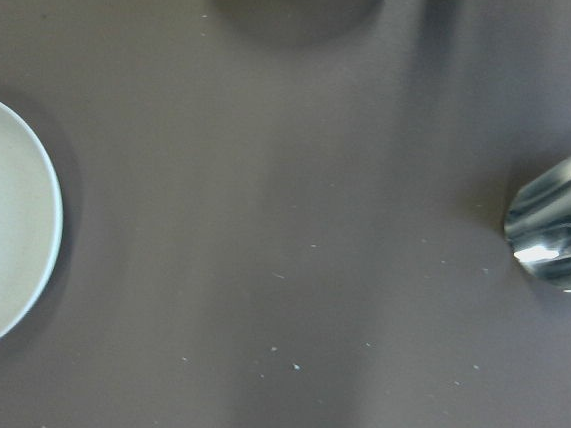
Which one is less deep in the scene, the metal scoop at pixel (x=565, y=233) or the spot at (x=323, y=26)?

The nearer one is the metal scoop at pixel (x=565, y=233).

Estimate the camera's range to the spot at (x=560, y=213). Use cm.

28cm, roughly.

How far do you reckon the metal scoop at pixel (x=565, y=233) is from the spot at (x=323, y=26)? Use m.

Around 0.21m.

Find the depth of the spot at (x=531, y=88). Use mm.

Approximately 307mm.

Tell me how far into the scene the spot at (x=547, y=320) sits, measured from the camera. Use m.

0.29m from the camera.

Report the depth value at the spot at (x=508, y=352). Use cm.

Its depth is about 30cm.

